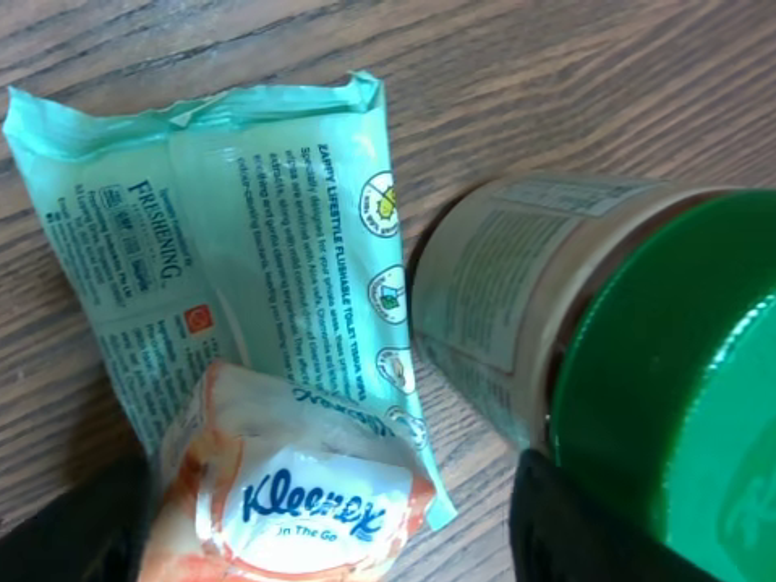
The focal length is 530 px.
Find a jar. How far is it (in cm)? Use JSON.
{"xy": [626, 300], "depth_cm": 7.7}
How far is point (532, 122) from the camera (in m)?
0.141
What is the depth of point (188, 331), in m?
0.110
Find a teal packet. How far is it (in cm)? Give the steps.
Pixel: (213, 200)
Edge pixels: (95, 330), (403, 277)
Size in pixels = √((403 − 95)² + (330 − 277)²) = 313 px
Real size ≈ 6.4 cm
Distance from the camera = focal length × real size / size in pixels = 530 × 6.4 / 313 = 10.8 cm
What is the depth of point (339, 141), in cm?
10.0
